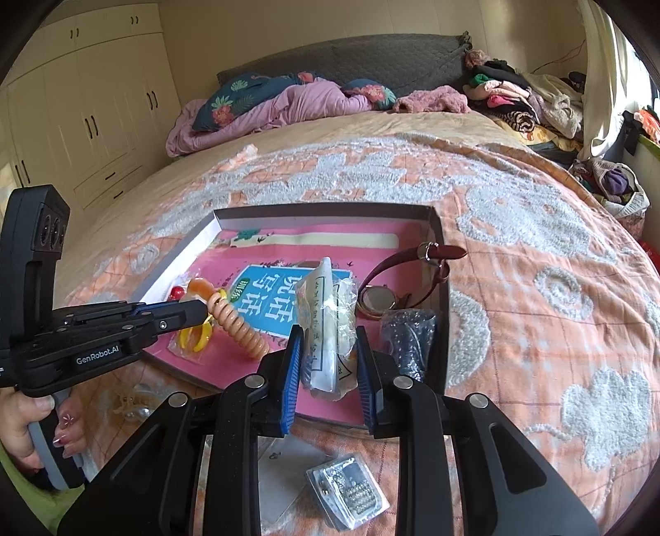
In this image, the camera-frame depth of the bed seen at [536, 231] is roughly 24.9 cm.
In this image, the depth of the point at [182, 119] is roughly 130.7 cm.
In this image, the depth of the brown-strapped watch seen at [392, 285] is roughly 22.5 cm.
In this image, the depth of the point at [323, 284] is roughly 12.2 cm.
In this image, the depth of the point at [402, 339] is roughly 14.7 cm.
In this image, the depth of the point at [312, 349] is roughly 10.4 cm.
